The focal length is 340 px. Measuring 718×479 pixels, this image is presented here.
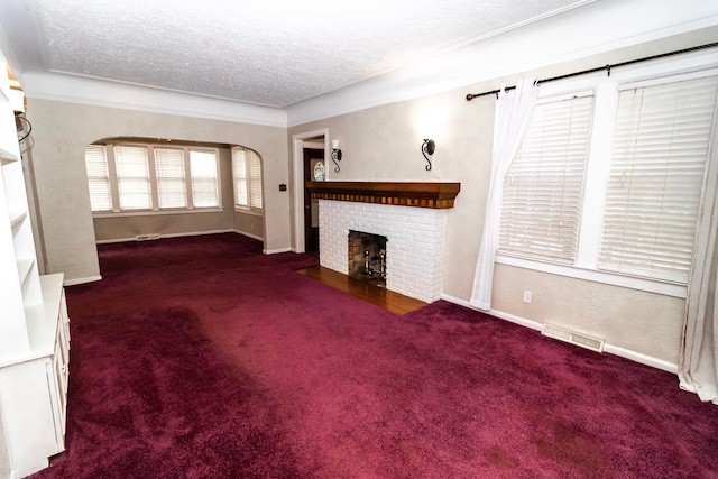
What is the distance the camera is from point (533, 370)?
2.55m

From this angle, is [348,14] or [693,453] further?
[348,14]

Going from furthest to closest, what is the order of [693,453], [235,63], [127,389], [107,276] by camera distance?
[107,276]
[235,63]
[127,389]
[693,453]

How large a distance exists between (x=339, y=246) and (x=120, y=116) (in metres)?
3.53

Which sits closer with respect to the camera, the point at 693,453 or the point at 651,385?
the point at 693,453

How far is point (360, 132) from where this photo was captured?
4.89 m

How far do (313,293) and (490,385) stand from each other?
2.39 metres

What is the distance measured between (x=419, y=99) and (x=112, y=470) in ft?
13.4

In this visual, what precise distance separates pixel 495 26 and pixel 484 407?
113 inches

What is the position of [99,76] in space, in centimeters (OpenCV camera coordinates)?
(-315, -197, 416)

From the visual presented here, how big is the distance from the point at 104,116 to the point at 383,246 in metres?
4.15

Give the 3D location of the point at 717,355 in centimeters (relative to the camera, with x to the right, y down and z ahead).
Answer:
(230, 74, 220)

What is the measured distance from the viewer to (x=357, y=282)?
185 inches

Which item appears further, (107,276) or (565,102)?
(107,276)

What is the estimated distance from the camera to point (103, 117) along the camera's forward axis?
182 inches

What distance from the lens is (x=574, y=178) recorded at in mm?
2881

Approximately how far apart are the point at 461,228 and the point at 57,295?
3593 mm

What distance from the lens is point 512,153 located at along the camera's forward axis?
317 centimetres

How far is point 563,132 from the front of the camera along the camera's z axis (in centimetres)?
291

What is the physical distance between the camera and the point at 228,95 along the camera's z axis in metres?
5.06

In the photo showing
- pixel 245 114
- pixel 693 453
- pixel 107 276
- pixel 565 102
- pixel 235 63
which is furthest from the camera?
pixel 245 114

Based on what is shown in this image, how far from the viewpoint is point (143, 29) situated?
2.85 m

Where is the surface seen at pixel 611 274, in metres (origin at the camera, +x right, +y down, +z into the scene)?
(2.02, 0.28, 2.73)
